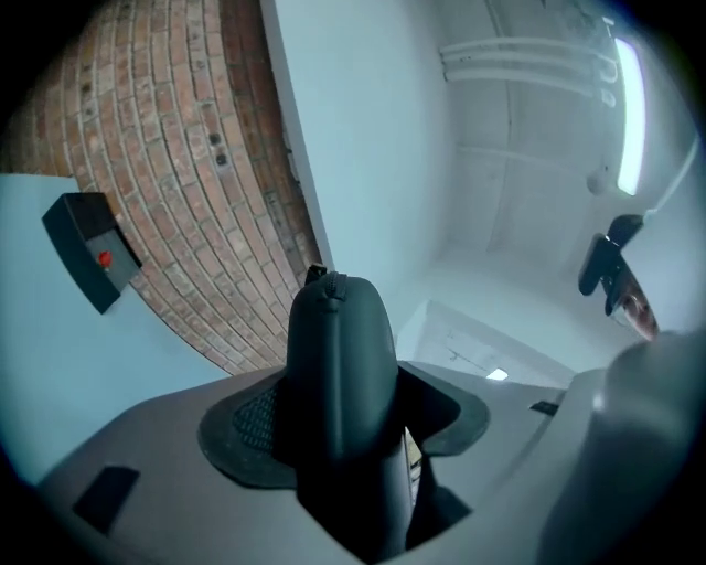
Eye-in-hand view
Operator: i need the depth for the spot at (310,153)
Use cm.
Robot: 44.4cm
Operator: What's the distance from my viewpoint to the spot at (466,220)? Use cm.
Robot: 161.9cm
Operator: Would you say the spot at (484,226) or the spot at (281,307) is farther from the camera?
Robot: The spot at (484,226)
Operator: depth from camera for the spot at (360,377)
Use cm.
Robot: 7.6cm
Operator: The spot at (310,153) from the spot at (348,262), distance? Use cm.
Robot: 46.8cm
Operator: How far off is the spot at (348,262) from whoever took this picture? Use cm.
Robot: 77.1cm
